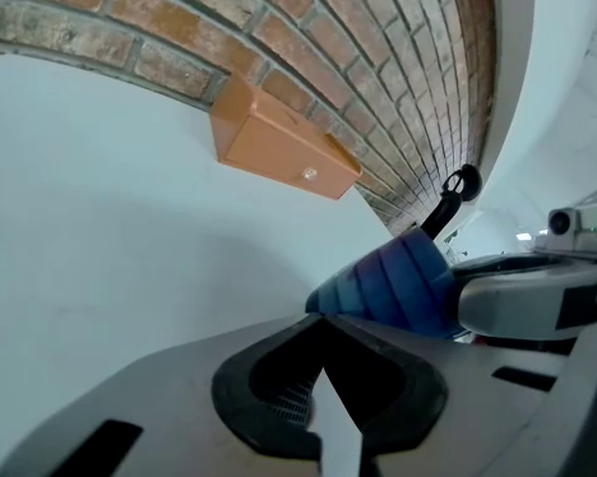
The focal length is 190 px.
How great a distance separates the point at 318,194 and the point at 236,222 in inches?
7.48

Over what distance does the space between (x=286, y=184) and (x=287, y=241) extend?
11.2 centimetres

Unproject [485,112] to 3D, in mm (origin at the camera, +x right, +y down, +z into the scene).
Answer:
(853, -571, 540)

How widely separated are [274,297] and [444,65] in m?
0.656

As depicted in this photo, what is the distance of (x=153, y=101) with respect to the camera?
0.187 metres

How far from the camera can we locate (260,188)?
22.4 centimetres

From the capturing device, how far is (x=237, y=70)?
224mm

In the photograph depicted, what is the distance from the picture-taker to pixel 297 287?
166 millimetres

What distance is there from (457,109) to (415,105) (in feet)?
0.887

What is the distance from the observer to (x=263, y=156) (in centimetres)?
21.7

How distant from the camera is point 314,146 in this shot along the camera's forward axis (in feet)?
0.779

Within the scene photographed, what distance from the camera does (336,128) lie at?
38.8 cm

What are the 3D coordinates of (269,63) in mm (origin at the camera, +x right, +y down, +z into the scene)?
(-51, -268, 230)

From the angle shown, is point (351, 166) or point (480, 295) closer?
point (480, 295)

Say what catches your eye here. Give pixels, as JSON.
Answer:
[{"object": "blue ribbed cup", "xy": [397, 288]}]

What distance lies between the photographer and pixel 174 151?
16.7cm

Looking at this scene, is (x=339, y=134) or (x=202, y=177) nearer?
(x=202, y=177)

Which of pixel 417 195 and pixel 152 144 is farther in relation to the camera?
pixel 417 195
